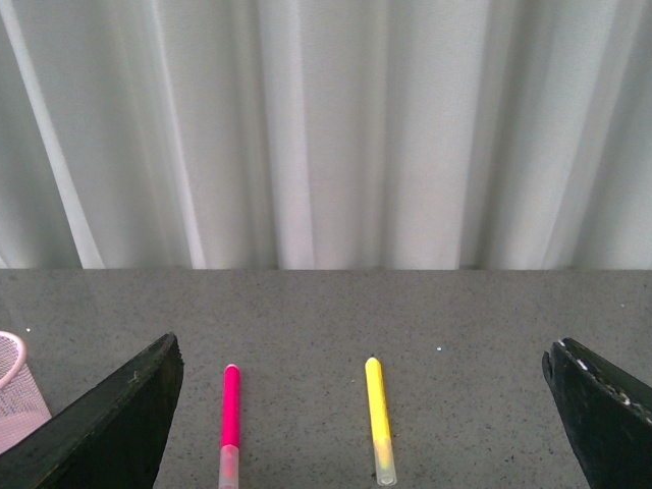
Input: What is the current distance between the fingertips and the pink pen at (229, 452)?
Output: Distance is 280 millimetres.
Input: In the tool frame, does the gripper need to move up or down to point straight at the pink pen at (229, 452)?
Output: It's down in the gripper's frame.
